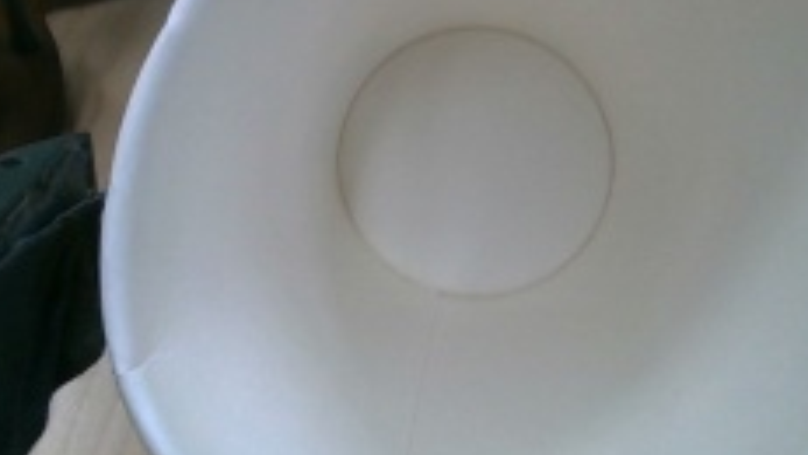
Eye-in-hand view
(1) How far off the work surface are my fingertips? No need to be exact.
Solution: 4 inches
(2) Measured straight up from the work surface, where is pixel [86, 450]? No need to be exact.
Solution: 0 inches
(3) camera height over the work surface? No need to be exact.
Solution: 8 inches
